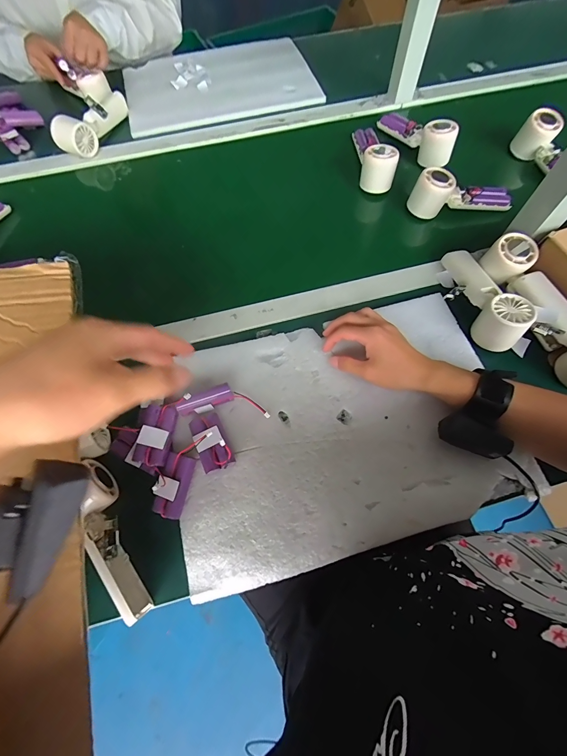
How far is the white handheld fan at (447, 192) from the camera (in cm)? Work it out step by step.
Edges: (406, 206), (509, 194)
True span ≈ 17.3 cm
Span in the image = sqrt((509 - 406)^2 + (206 - 194)^2) = 104 px
Focal length ≈ 320 px
Depth = focal length * true span / span in the image = 320 * 17.3 / 104 = 53.2 cm
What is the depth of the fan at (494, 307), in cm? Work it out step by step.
Edges: (440, 261), (526, 331)
True span ≈ 15.2 cm
Span in the image = sqrt((526 - 440)^2 + (331 - 261)^2) = 111 px
Depth = focal length * true span / span in the image = 320 * 15.2 / 111 = 43.8 cm
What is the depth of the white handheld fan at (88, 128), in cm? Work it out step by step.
Edges: (52, 141), (128, 109)
True span ≈ 15.8 cm
Span in the image = sqrt((128 - 52)^2 + (141 - 109)^2) = 82 px
Depth = focal length * true span / span in the image = 320 * 15.8 / 82 = 61.7 cm
